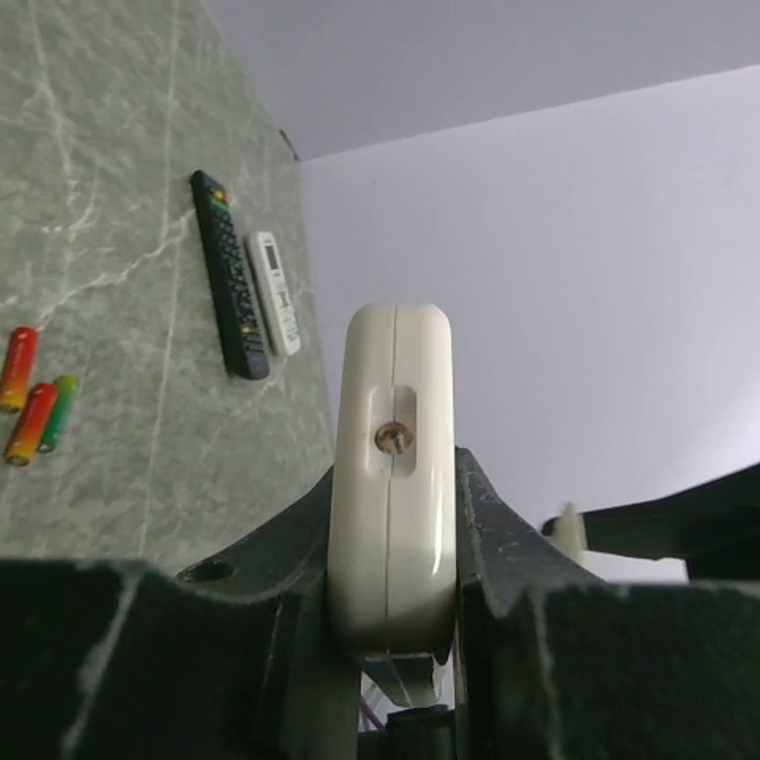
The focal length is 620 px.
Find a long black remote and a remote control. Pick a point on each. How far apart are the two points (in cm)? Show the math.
Long black remote: at (243, 347), depth ≈ 52.8 cm
Remote control: at (263, 254), depth ≈ 63.7 cm
Difference in the image plane ≈ 10.3 cm
Depth difference = 63.7 - 52.8 = 10.9 cm
Total distance = √(difference in the image plane² + depth difference²) = √(10.3² + 10.9²) = 15.0 cm
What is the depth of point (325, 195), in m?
0.943
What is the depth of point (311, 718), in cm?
6.7
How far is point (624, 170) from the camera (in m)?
0.905
